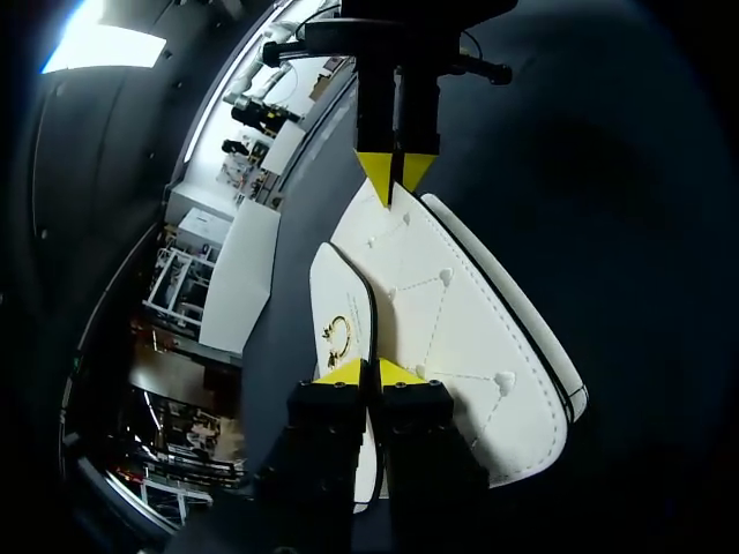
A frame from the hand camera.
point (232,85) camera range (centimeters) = 104.0
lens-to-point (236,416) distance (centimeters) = 348.7
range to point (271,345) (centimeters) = 43.2
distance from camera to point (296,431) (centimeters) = 6.8
